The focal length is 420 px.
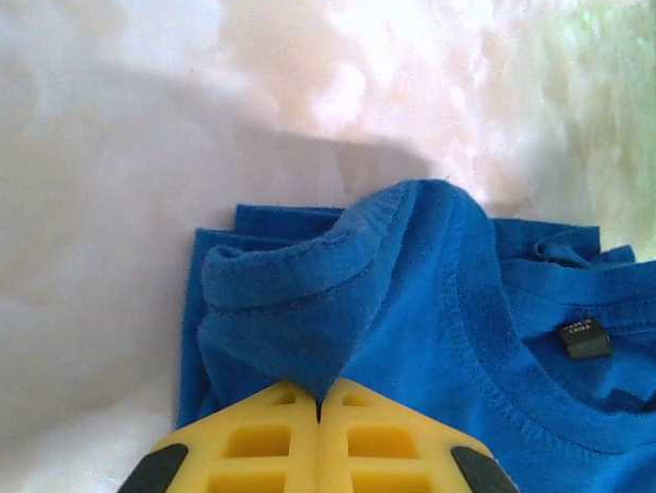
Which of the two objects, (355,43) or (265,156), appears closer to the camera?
(265,156)

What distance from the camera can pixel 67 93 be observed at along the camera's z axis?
8.9 centimetres

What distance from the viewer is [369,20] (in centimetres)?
14.3

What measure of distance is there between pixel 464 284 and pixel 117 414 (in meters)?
0.11

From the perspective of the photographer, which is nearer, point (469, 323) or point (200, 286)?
point (200, 286)

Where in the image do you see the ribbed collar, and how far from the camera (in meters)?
(495, 352), 0.141 meters

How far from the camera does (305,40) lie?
127 mm

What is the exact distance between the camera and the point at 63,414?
0.294ft

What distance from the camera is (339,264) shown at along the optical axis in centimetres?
8.7

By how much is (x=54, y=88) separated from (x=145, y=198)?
1.15 inches

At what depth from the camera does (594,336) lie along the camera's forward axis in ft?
0.56

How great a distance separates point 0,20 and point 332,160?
8.7 centimetres

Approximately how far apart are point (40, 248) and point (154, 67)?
1.94 inches

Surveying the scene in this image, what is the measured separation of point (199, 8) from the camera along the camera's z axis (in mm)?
106

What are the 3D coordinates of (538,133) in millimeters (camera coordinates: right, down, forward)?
(108, -58, 218)

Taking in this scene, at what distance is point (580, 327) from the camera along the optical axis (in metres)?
0.17

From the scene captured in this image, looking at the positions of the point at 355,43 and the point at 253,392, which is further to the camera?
the point at 355,43

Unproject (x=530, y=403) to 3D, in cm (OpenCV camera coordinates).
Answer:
(6.8, 5.3, 14.2)
